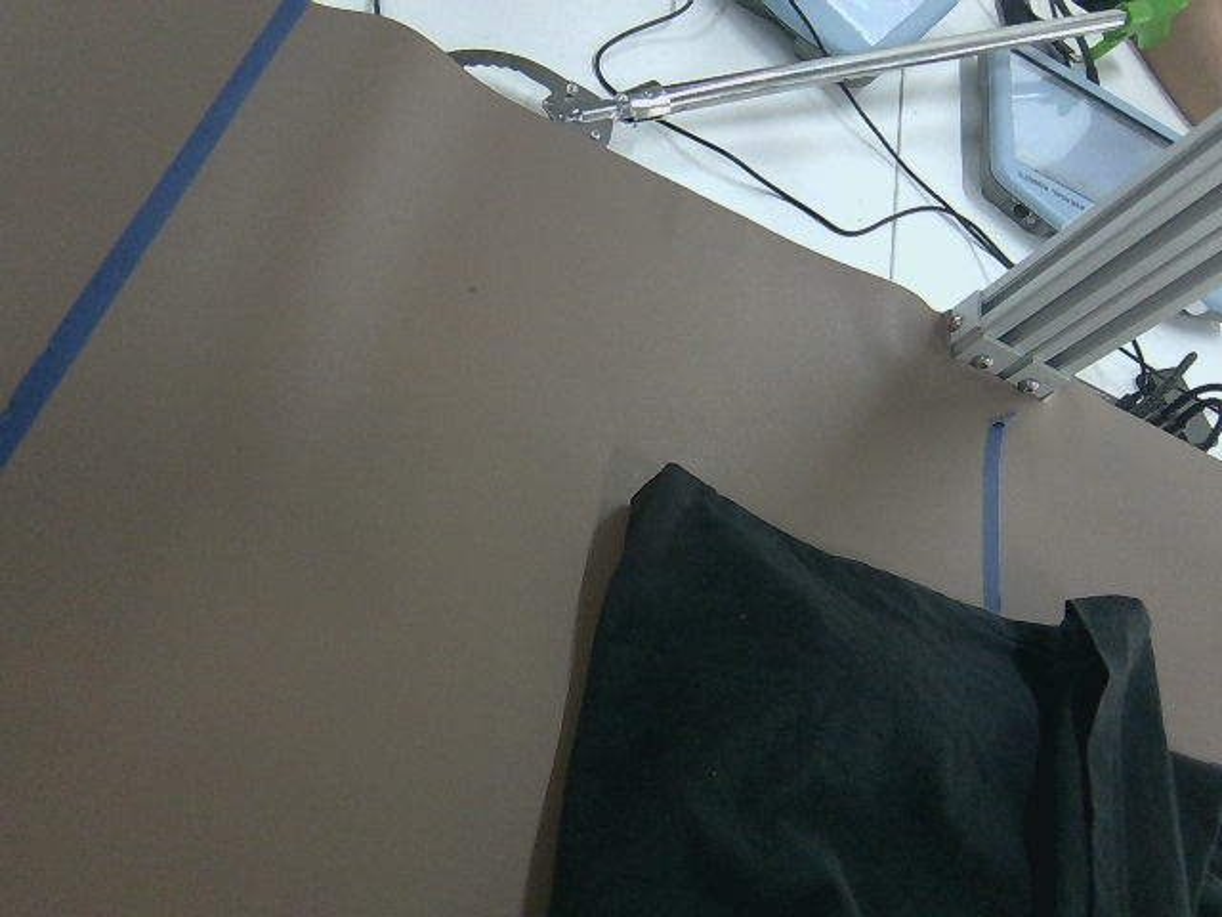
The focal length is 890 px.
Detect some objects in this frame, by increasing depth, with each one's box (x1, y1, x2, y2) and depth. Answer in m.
black folded cloth: [552, 464, 1222, 917], 0.346 m
metal rod: [579, 10, 1128, 122], 0.588 m

